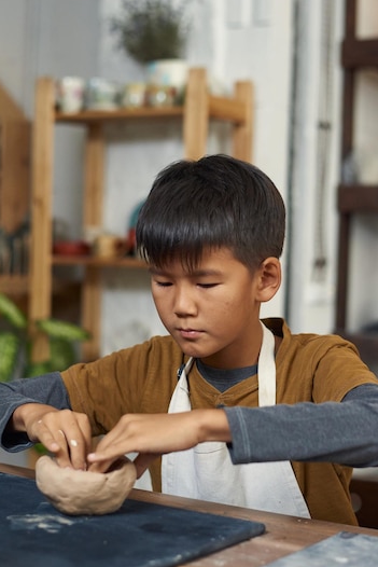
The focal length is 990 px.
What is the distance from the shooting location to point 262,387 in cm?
157

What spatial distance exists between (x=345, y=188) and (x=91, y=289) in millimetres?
1014

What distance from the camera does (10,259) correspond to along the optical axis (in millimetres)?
4009

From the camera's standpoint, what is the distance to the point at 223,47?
343 centimetres

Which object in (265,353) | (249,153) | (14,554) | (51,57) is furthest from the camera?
(51,57)

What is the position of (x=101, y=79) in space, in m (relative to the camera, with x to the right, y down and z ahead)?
(-0.32, -0.75, 3.63)

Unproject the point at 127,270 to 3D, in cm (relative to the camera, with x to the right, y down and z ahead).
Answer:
(-22, -5, 363)

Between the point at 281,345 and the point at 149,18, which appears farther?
the point at 149,18

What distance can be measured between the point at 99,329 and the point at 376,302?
47.3 inches

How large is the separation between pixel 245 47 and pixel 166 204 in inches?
81.4

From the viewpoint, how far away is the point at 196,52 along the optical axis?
3464 mm

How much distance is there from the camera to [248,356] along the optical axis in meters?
1.61

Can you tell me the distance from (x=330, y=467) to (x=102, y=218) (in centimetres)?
228

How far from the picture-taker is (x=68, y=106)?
3.44m

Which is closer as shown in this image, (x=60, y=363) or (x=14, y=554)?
(x=14, y=554)

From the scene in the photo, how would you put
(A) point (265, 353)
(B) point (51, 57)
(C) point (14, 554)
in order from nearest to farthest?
(C) point (14, 554) < (A) point (265, 353) < (B) point (51, 57)

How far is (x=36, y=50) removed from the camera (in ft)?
14.4

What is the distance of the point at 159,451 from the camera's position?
1.21 meters

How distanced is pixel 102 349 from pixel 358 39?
1486 millimetres

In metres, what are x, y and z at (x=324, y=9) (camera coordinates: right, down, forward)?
(0.50, -1.00, 3.63)

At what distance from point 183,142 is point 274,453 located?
2352mm

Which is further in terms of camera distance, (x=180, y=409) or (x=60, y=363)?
(x=60, y=363)

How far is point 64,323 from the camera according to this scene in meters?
3.44
